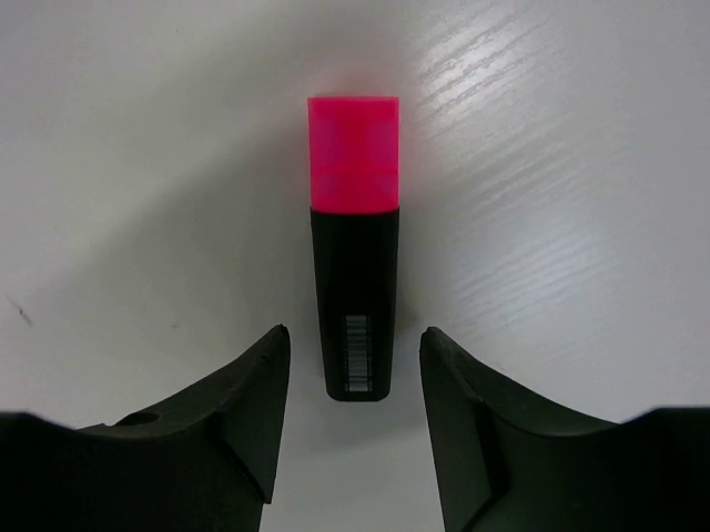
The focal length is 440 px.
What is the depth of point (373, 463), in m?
0.185
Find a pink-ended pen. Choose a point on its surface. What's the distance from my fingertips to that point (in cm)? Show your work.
Where the fingertips would meet: pixel (354, 334), depth ≈ 14.9 cm
Pink-ended pen: pixel (353, 128), depth ≈ 11.8 cm
Ahead = object depth - fingertip depth = 11.8 - 14.9 = -3.1 cm
Right of the fingertips ≈ 0.0 cm
Down from the fingertips ≈ -6.1 cm
Total distance = √(ahead² + right² + down²) = √((-3.1)² + 0.0² + (-6.1)²) = 6.8 cm
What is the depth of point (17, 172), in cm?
14.1
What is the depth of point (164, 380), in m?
0.171
